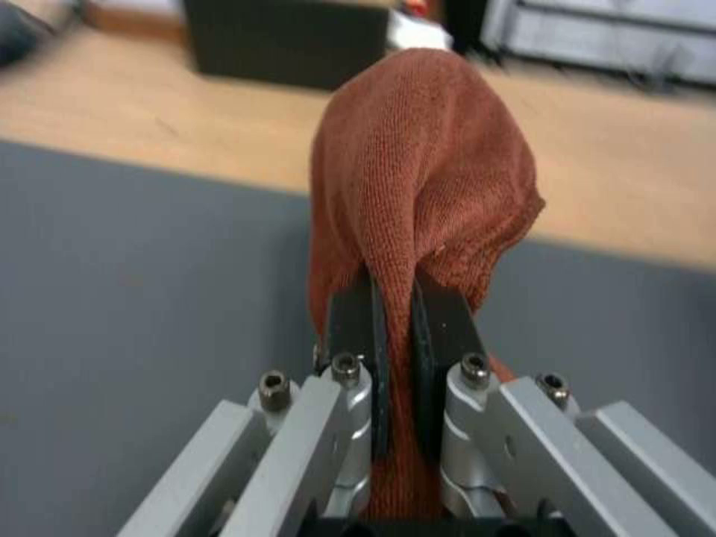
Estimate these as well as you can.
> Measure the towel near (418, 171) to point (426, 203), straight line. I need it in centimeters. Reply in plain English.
Just about 1.1 cm.
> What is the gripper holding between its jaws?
A reddish-brown cloth
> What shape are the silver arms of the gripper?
They are long, straight bars with flat sides.
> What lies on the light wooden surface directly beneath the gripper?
A dark grey mat
